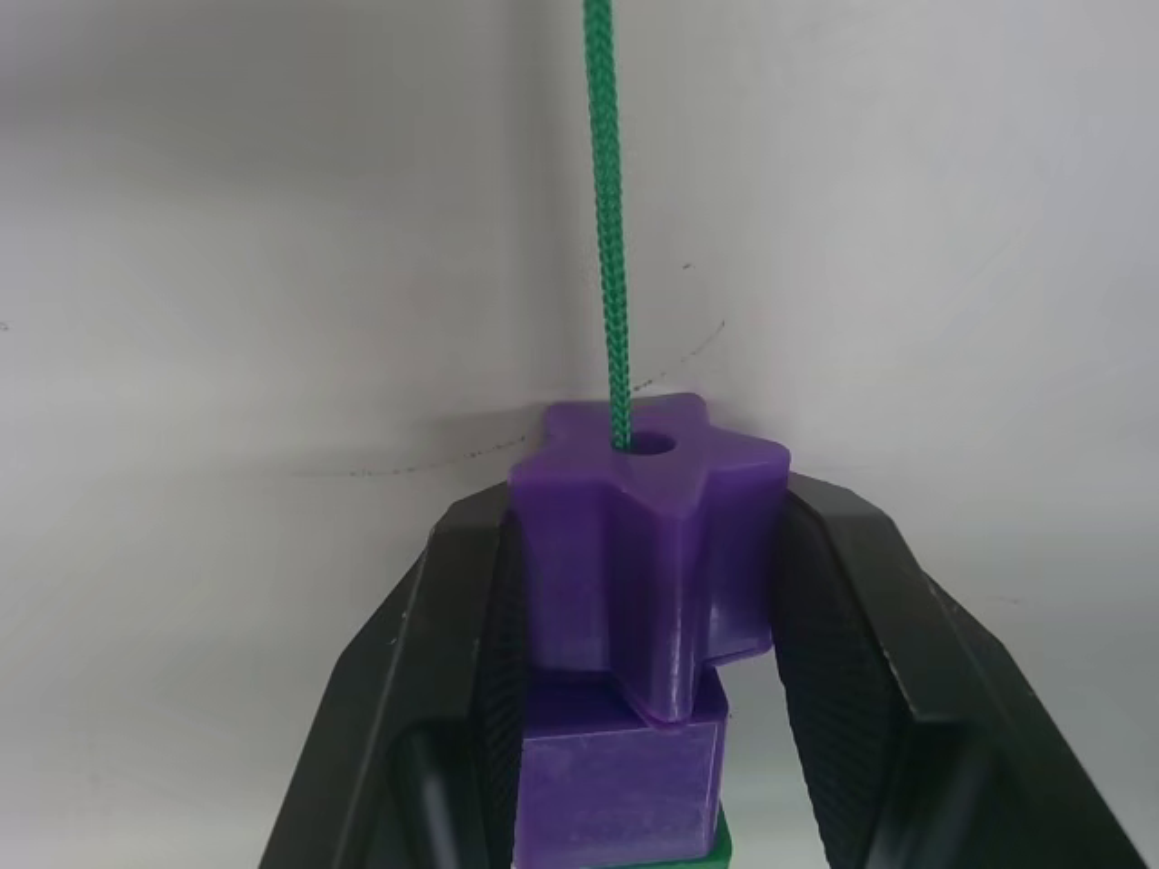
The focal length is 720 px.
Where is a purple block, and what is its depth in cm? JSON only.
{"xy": [645, 542], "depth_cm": 7.7}
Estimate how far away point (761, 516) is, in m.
0.08
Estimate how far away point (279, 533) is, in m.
0.10
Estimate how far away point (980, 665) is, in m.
0.06
